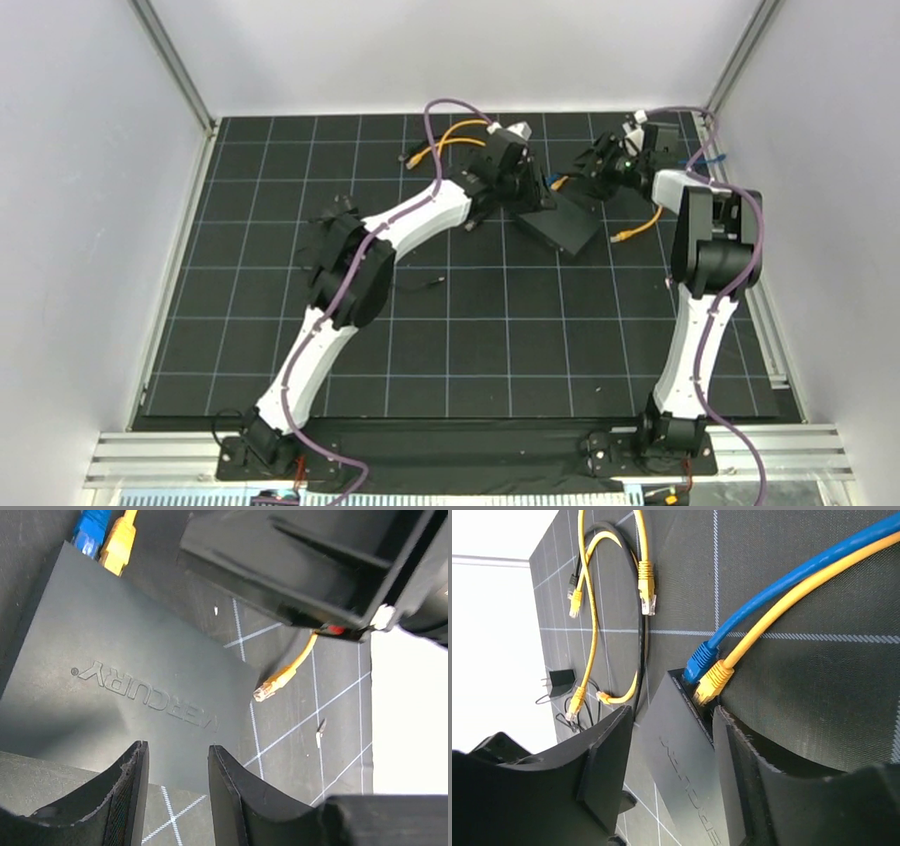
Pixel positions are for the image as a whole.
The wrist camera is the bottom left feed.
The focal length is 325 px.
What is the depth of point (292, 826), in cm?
4.3
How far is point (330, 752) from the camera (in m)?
0.393
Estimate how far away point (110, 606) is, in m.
0.162
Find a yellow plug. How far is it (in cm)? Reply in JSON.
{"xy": [117, 543], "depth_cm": 16.9}
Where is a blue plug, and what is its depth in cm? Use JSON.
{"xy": [90, 531], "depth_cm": 16.0}
